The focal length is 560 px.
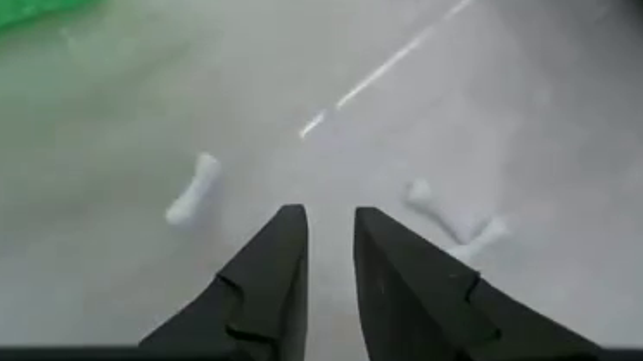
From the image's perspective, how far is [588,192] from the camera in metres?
0.202

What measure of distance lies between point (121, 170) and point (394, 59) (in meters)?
0.102

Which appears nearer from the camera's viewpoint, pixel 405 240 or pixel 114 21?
pixel 405 240

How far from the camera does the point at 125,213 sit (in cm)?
17.6

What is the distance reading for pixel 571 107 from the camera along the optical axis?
20.7cm

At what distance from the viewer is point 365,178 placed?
19.1 centimetres

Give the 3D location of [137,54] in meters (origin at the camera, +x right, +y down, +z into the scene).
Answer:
(-0.064, -0.044, 0.187)

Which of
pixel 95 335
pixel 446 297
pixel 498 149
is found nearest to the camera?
pixel 446 297

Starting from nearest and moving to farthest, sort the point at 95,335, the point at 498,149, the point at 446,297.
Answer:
1. the point at 446,297
2. the point at 95,335
3. the point at 498,149

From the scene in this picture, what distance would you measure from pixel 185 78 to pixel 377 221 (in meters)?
0.113

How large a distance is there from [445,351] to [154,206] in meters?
0.131

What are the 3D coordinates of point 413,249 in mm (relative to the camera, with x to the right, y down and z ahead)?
(14, 10, 87)

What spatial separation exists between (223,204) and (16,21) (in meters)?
0.094

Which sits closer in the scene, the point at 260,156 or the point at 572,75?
the point at 260,156

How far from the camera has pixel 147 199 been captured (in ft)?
0.585

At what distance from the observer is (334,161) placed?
19.0cm

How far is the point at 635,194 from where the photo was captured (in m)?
0.204

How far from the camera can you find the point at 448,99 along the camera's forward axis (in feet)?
0.659

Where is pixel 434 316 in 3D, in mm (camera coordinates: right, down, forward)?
(13, 16, 69)

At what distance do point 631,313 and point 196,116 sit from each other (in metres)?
0.158

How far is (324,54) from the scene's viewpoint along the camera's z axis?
197 mm

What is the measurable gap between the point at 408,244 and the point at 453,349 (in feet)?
0.087
